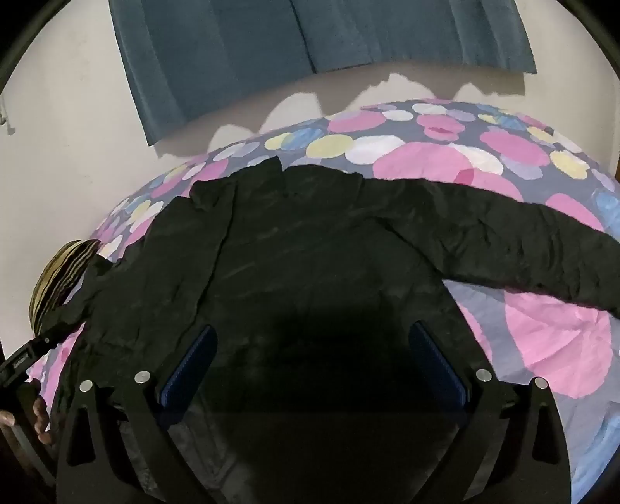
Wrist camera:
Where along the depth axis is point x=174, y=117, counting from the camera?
59.0 cm
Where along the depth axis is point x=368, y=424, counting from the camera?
11.6 cm
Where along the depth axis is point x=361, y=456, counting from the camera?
10.0 cm
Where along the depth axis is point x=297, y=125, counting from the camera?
60.7 cm
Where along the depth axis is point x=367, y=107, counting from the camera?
56.6 cm
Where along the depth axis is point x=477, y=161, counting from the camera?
30.2 cm
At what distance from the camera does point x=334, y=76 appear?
61.0 cm
